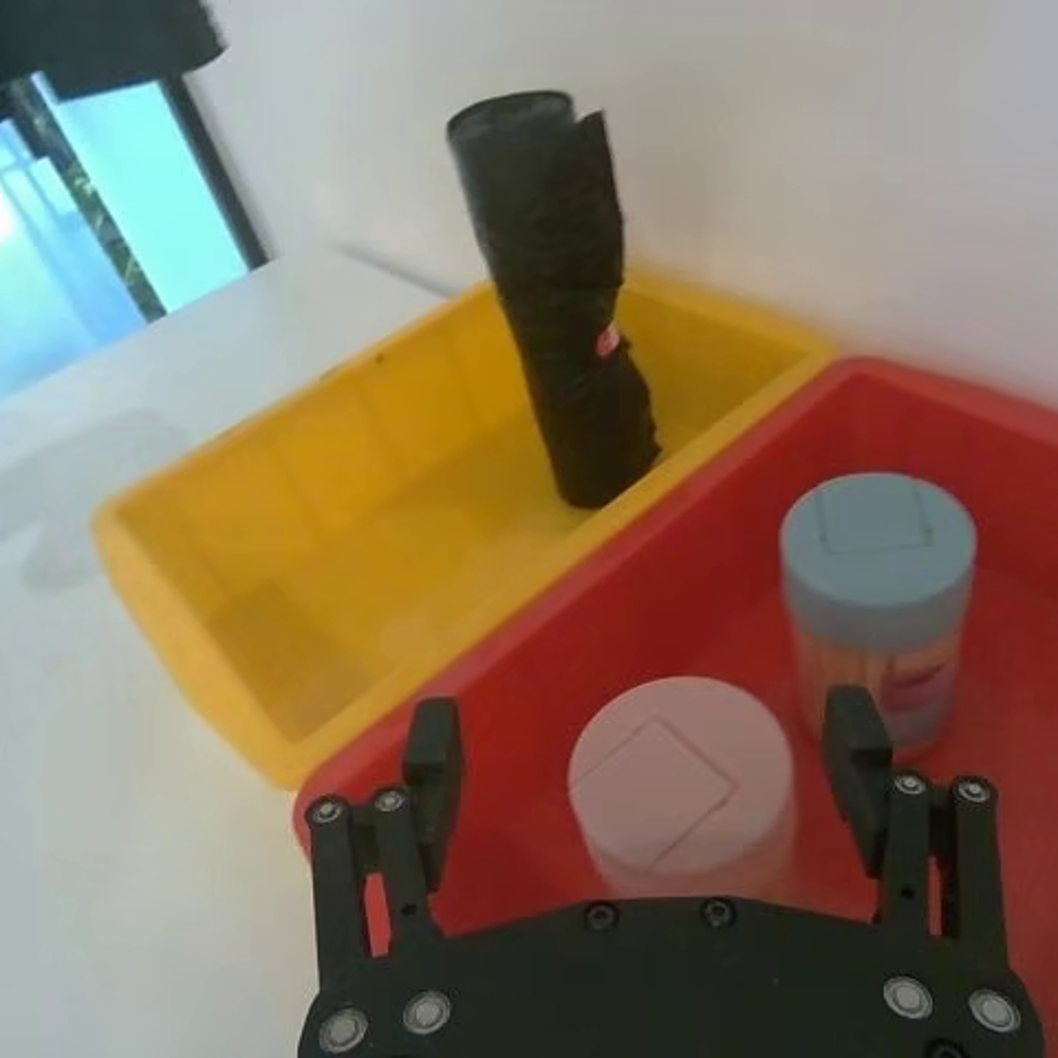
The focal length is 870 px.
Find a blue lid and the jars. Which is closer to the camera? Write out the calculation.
Blue lid: pixel (876, 580), depth ≈ 22.6 cm
Jars: pixel (679, 783), depth ≈ 19.4 cm
Comparison: 19.4 < 22.6
Closer: jars
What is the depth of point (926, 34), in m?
0.242
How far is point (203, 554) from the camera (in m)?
0.370
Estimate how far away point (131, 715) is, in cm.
35.9
